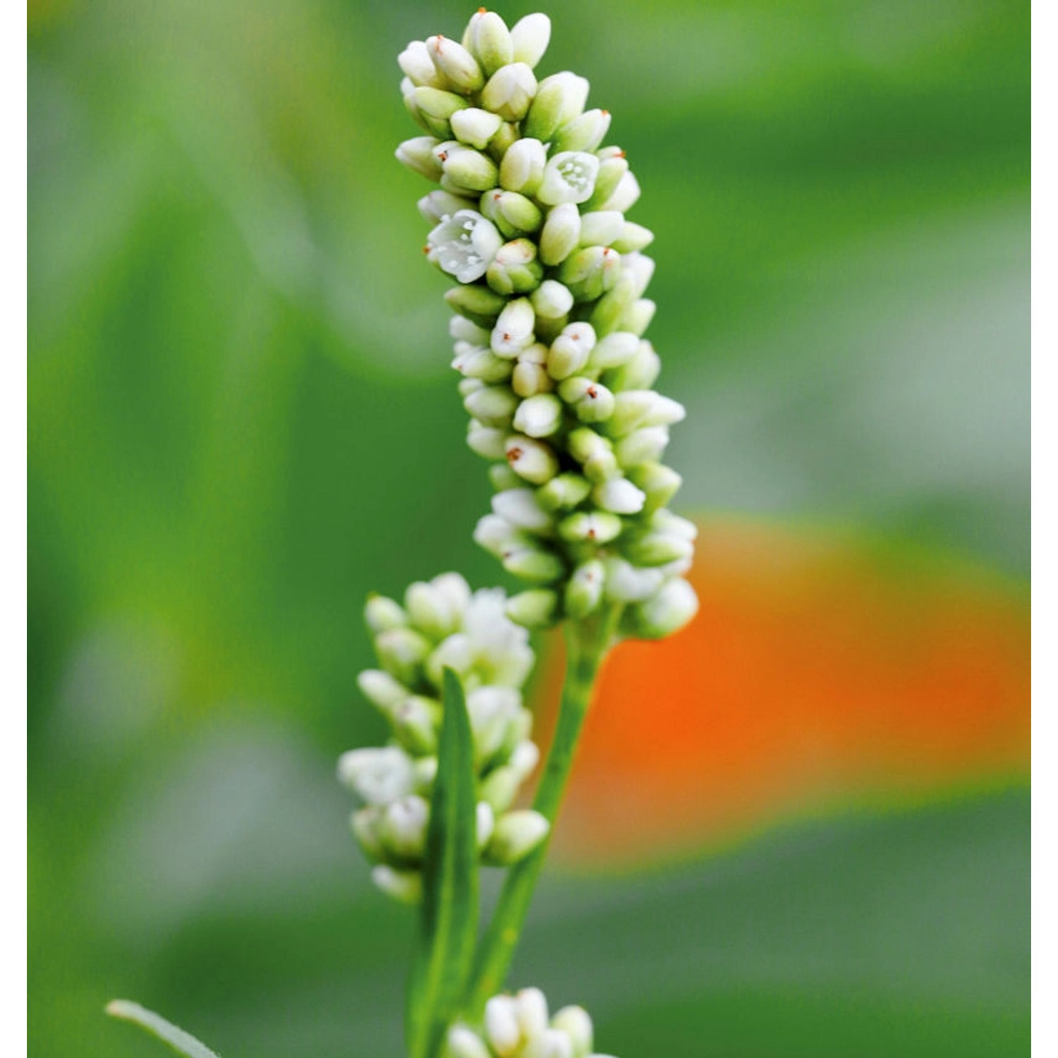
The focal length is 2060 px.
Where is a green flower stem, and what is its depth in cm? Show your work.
Position in the image: (545, 802)
Endpoints: (475, 1018), (605, 609)
Apparent size = √((605 − 475)² + (1018 − 609)²) = 429 px
Actual size ≈ 2.2 cm
Depth = focal length × actual size ÷ apparent size = 2060 × 2.2 ÷ 429 = 10.6 cm
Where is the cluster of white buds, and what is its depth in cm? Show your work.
Position in the image: (549, 326)
Endpoints: (477, 13), (630, 635)
Apparent size = √((630 − 477)² + (635 − 13)²) = 641 px
Actual size ≈ 3.1 cm
Depth = focal length × actual size ÷ apparent size = 2060 × 3.1 ÷ 641 = 10.0 cm
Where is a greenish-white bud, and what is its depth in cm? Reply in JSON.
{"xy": [642, 412], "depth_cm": 10.0}
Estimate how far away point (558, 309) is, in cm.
9.6
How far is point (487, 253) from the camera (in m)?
0.095
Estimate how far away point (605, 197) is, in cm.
9.8
